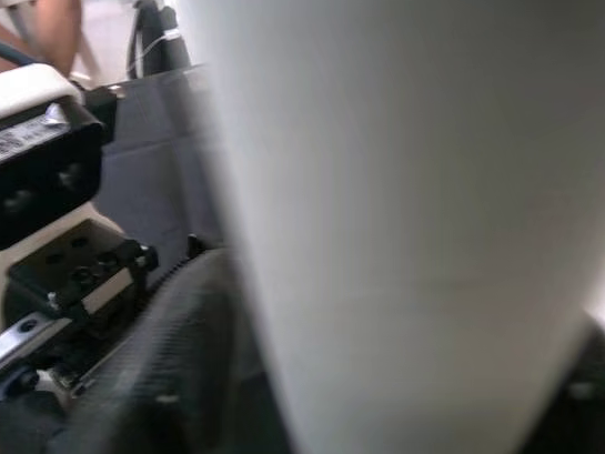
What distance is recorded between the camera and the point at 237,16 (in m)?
0.04

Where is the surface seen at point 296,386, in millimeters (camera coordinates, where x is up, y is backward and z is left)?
(-22, -63, 1)

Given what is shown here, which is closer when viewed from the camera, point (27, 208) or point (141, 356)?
point (141, 356)

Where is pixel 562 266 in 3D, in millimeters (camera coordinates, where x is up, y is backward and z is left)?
(-5, -54, -31)

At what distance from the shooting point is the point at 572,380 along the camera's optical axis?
0.06 meters

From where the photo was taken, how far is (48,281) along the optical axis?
0.15 m

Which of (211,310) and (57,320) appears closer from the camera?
(211,310)

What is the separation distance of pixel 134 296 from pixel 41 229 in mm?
46

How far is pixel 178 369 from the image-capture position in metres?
0.06

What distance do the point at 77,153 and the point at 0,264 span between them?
49mm

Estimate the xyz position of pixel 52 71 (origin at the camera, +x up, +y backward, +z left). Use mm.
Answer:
(50, -143, 79)

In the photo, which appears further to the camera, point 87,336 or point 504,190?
point 87,336

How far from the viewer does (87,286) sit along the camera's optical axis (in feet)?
0.52

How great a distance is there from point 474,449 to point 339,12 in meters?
0.06

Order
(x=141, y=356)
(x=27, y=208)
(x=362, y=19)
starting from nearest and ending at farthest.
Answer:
(x=362, y=19)
(x=141, y=356)
(x=27, y=208)

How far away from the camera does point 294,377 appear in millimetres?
63

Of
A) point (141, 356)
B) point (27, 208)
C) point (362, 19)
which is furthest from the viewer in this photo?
point (27, 208)

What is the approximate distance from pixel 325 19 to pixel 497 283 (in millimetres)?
36

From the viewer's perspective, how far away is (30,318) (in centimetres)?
15.7

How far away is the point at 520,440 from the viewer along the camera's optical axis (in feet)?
0.21

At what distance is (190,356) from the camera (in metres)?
0.07

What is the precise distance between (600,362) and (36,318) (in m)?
0.16
